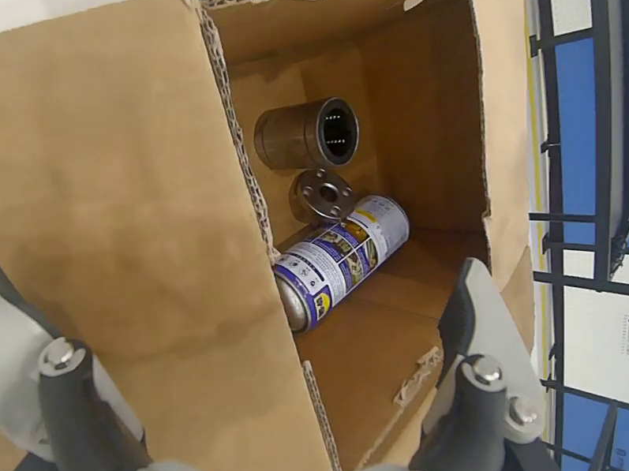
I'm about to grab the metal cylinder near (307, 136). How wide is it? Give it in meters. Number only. 0.047
